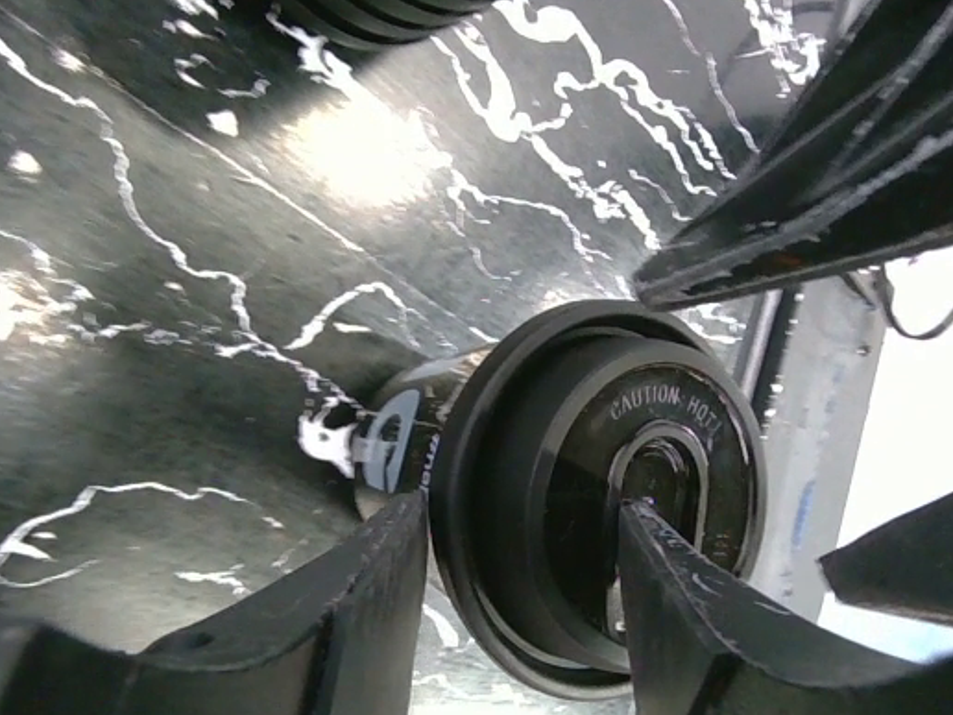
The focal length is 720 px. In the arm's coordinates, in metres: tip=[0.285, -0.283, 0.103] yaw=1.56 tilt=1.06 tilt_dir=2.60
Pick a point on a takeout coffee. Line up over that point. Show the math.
Takeout coffee: at (562, 531)
Where the gripper would land: (525, 519)
Gap right in the picture ≈ -0.001 m
Gap up in the picture ≈ 0.000 m
Picture right, in the arm's axes = (cos(yaw), sin(yaw)) = (cos(1.56), sin(1.56)) = (0.011, 1.000)
Picture up, in the arm's axes = (-sin(yaw), cos(yaw)) = (-1.000, 0.011)
Move = gap right × picture right + gap up × picture up = -0.001 × (0.011, 1.000) + 0.000 × (-1.000, 0.011) = (0.000, -0.001) m
Target = tip + move = (0.285, -0.283) + (0.000, -0.001) = (0.285, -0.284) m
Length of the move = √(0.000² + (-0.001)²) = 0.001 m
Lined up before moving (within 0.02 m)? 0.001 < 0.02, so yes
